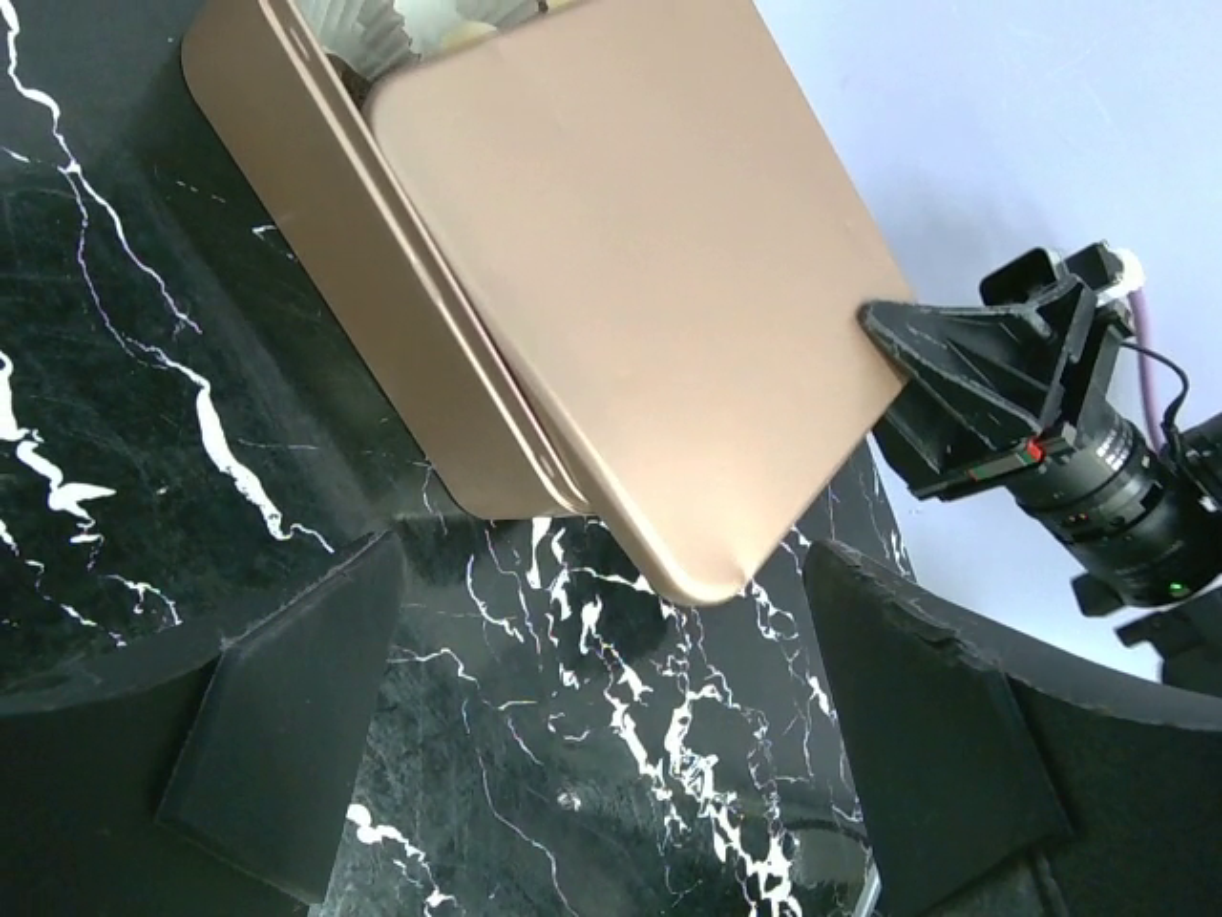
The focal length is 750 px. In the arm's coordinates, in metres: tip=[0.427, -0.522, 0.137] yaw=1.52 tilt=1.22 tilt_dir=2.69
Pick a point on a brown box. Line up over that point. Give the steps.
Brown box: pixel (587, 234)
Where the gripper would land: (328, 571)
Offset right in the picture ≈ 0.036 m
Offset up in the picture ≈ 0.100 m
Picture right, in the arm's axes = (cos(yaw), sin(yaw)) = (cos(1.52), sin(1.52)) = (0.051, 0.999)
Picture up, in the arm's axes = (-sin(yaw), cos(yaw)) = (-0.999, 0.051)
Move = offset right · picture right + offset up · picture up = 0.036 · (0.051, 0.999) + 0.100 · (-0.999, 0.051) = (-0.098, 0.041) m
Target = tip + move = (0.427, -0.522) + (-0.098, 0.041) = (0.329, -0.481) m
Length of the move = √((-0.098)² + 0.041²) = 0.106 m
Already lined up (within 0.02 m)? 0.106 ≥ 0.02, so no
